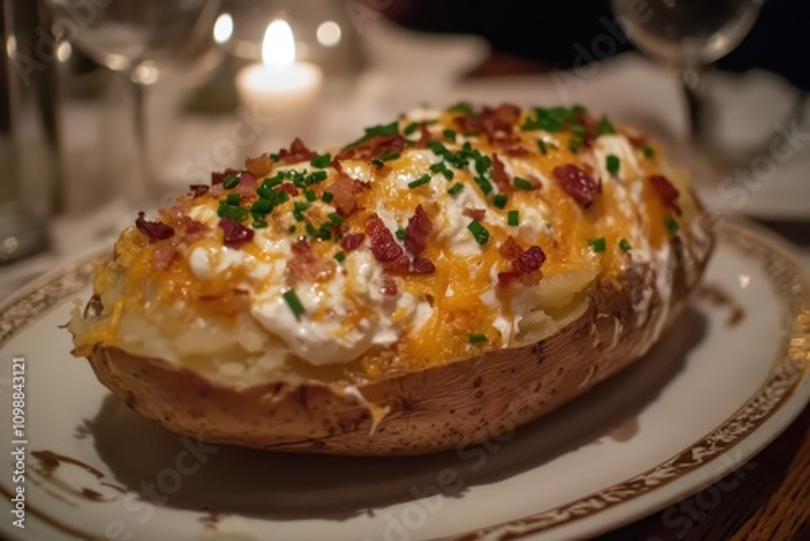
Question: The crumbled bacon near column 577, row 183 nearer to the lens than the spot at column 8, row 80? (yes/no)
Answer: Yes

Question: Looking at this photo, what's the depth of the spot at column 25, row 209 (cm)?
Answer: The spot at column 25, row 209 sits about 42.4 cm away.

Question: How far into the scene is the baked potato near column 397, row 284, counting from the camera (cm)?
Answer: 30.2 cm from the camera.

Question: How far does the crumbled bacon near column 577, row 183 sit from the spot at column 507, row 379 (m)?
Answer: I'd say 0.052 m.

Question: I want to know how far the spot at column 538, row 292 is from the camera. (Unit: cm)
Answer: 31.4 cm from the camera.

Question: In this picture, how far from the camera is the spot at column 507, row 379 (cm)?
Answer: It's about 30.8 cm away.

